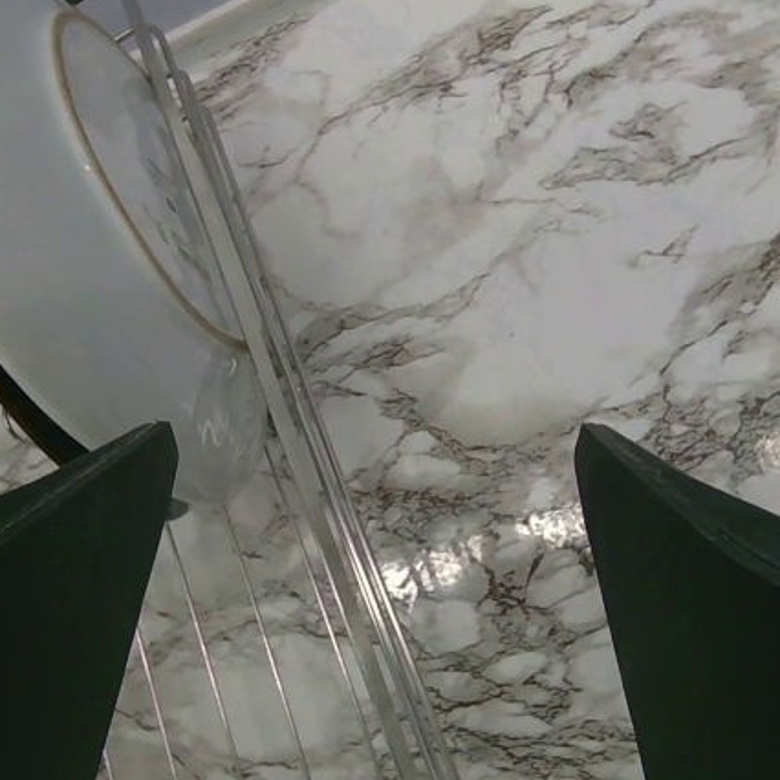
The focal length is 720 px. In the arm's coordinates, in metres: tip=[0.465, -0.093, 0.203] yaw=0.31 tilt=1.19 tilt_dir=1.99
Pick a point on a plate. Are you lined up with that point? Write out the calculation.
Plate: pixel (15, 134)
Going straight down, the gripper lands at: (501, 513)
Offset right in the picture ≈ -0.090 m
Offset up in the picture ≈ 0.080 m
Picture right, in the arm's axes = (cos(yaw), sin(yaw)) = (cos(0.31), sin(0.31)) = (0.952, 0.305)
Picture up, in the arm's axes = (-sin(yaw), cos(yaw)) = (-0.305, 0.952)
Move = offset right * picture right + offset up * picture up = -0.090 * (0.952, 0.305) + 0.080 * (-0.305, 0.952) = (-0.110, 0.049) m
New position = tip + move = (0.465, -0.093) + (-0.110, 0.049) = (0.355, -0.044) m
Length of the move = sqrt((-0.110)^2 + 0.049^2) = 0.120 m
Lined up (within 0.02 m)? 0.120 >= 0.02, so no
